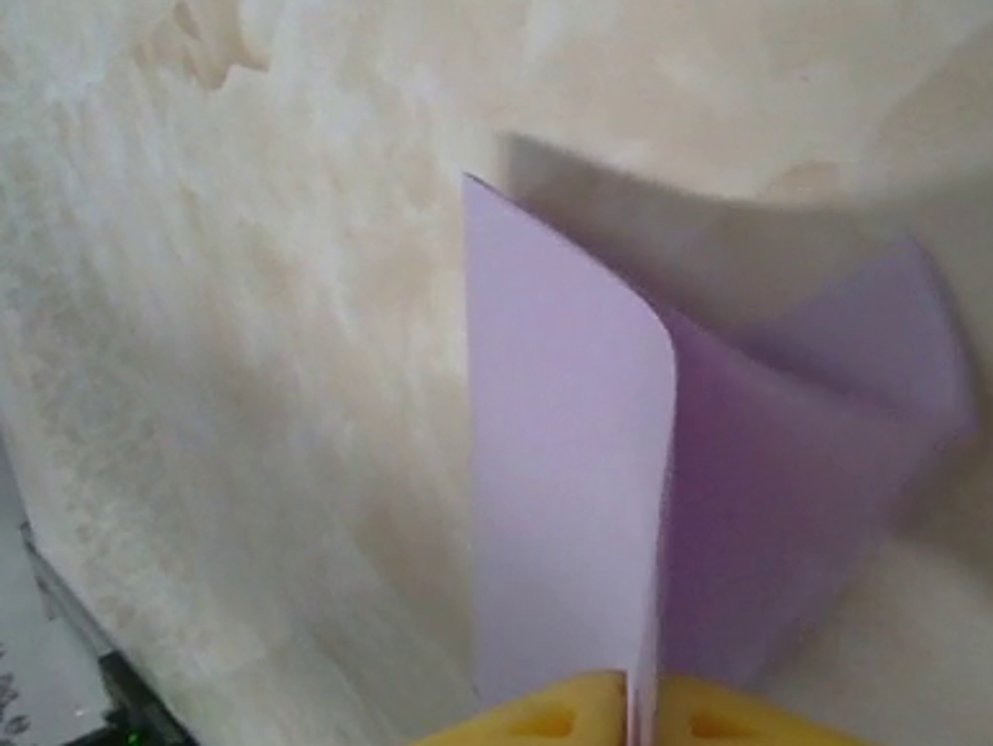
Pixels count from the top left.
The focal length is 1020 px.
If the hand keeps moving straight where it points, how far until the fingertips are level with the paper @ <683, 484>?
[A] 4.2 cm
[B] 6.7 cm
A

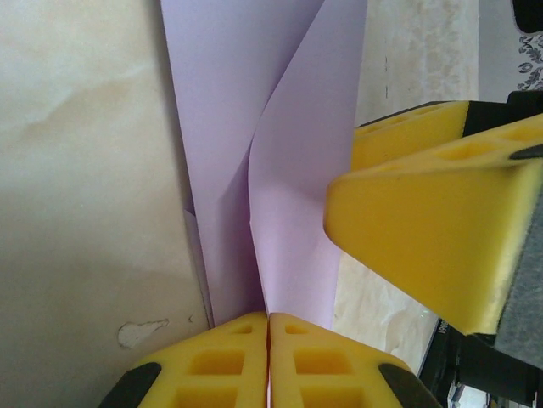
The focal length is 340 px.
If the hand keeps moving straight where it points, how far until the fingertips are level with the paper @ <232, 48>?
2.2 cm

